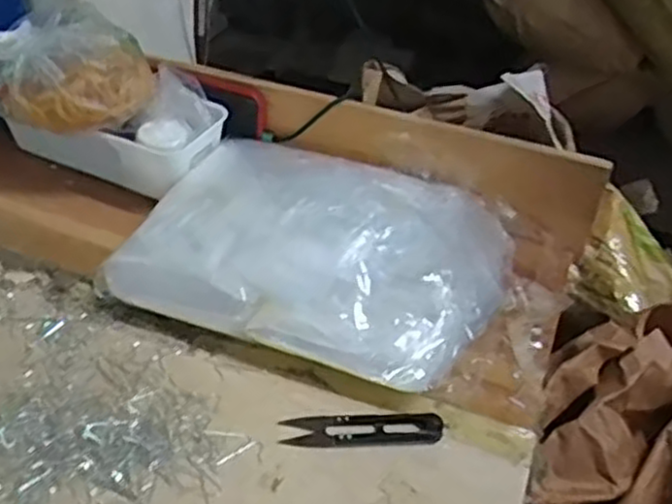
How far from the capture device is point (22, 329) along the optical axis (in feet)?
1.773

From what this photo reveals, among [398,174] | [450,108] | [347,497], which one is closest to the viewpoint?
[347,497]

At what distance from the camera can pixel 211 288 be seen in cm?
53.3

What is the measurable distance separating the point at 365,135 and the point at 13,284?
306 millimetres

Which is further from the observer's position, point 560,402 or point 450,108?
point 450,108

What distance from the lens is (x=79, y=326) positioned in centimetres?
54.6

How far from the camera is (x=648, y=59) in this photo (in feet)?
4.926

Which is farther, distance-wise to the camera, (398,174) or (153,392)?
(398,174)

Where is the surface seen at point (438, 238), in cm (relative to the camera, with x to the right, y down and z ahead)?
(7.5, -1.0, 56.8)

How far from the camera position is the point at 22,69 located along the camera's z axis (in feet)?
1.959

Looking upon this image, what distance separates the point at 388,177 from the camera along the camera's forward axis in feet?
2.009

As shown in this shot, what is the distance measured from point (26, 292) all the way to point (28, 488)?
0.173 metres

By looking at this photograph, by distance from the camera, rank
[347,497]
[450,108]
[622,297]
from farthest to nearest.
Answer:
[450,108] > [622,297] > [347,497]

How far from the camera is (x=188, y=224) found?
0.565 m

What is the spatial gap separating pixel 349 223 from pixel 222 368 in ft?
0.456

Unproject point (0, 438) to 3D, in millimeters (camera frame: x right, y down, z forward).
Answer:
(-209, 116, 468)

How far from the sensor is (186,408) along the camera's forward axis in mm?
500

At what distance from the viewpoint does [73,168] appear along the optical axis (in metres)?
0.694

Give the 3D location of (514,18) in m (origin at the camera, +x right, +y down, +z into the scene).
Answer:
(0.370, -0.485, 1.618)

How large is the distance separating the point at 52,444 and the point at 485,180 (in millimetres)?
380

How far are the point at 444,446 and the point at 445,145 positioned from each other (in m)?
0.248

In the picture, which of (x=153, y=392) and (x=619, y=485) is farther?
(x=619, y=485)

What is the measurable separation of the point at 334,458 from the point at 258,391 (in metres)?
0.073
